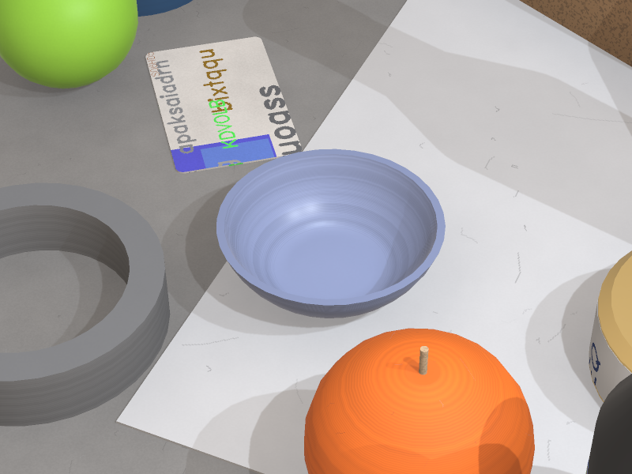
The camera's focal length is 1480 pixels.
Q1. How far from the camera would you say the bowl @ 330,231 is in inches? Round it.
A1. It's 23 in away.

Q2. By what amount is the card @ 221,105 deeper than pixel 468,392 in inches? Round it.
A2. 8 in more distance.

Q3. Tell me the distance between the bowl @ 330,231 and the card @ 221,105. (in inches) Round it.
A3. I'd say 4 in.

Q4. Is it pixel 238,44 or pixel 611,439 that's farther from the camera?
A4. Probably pixel 238,44.

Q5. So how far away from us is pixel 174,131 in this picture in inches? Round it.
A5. The depth is 25 in.

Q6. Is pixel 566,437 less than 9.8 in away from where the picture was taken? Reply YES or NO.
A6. NO

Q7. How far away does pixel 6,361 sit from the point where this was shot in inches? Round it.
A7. About 20 in.

